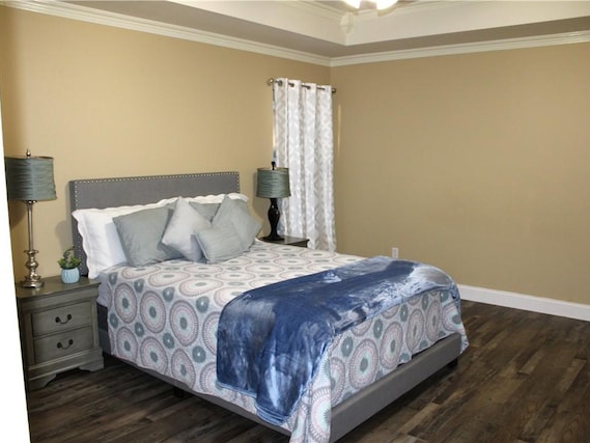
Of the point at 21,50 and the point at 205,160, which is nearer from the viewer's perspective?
the point at 21,50

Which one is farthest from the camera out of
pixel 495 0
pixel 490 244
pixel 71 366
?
pixel 490 244

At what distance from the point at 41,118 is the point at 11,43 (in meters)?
0.50

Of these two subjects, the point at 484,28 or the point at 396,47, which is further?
the point at 396,47

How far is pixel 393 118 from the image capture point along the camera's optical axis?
5638mm

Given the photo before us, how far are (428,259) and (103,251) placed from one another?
326 cm

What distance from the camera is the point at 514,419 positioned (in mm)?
2998

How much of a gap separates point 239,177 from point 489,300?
2678 millimetres

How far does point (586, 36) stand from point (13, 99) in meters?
4.41

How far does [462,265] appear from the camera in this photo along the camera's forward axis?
5315 millimetres

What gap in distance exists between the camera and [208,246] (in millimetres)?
3767

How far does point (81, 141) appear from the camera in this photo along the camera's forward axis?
392 cm

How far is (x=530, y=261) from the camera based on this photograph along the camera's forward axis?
4912mm

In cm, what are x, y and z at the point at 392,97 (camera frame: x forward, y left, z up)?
(561, -102, 130)

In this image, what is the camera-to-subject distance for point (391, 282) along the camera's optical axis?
317 cm

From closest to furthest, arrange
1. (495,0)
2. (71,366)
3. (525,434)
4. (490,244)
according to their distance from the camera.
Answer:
(525,434)
(71,366)
(495,0)
(490,244)

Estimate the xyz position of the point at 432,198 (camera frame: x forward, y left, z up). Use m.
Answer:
(5.44, -1.40, 0.23)

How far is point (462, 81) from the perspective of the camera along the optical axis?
5.12m

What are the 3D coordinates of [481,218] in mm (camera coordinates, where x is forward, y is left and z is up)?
(5139, -1788, 30)

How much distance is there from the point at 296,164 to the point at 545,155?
235 cm

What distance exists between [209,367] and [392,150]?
11.5ft

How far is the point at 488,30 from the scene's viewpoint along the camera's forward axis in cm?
449

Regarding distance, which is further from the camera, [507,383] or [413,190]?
[413,190]
